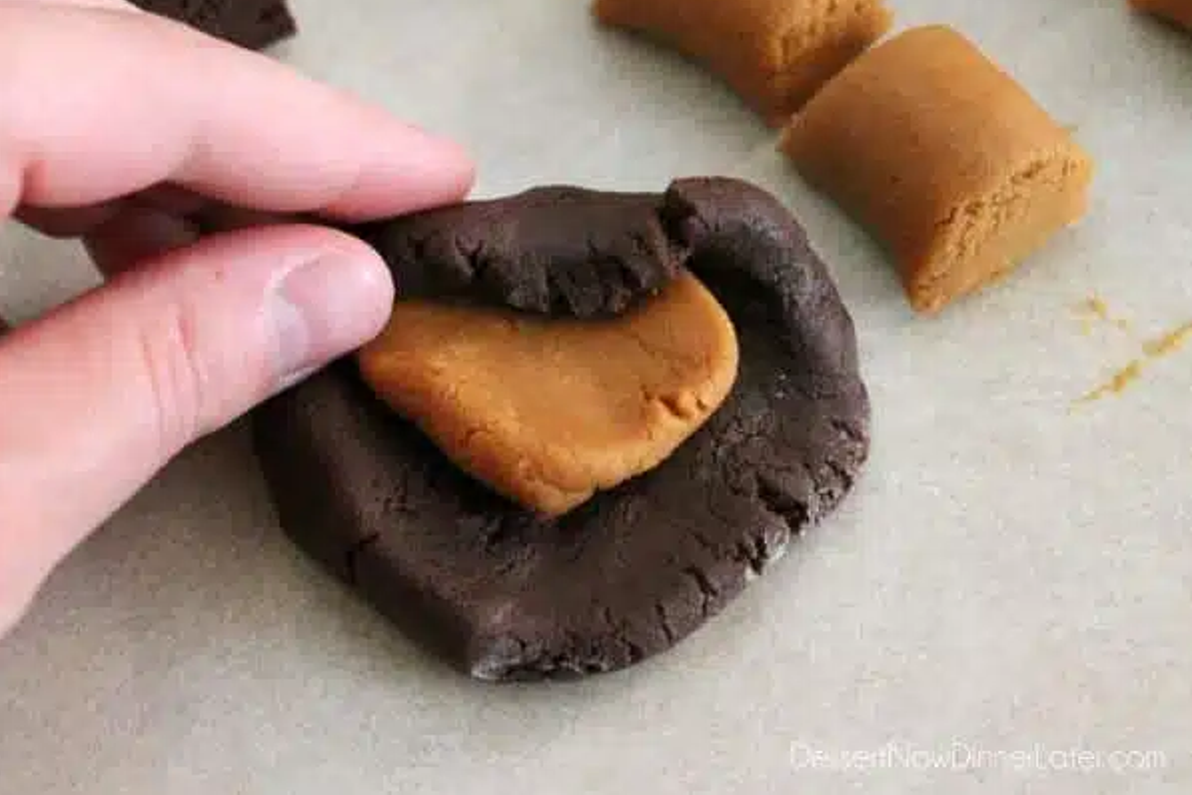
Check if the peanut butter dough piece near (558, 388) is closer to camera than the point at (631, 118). Yep.
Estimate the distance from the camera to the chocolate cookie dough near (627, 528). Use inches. 10.9
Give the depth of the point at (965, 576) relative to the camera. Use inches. 11.2
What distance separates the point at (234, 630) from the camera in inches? 11.1
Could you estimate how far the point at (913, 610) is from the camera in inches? 11.1
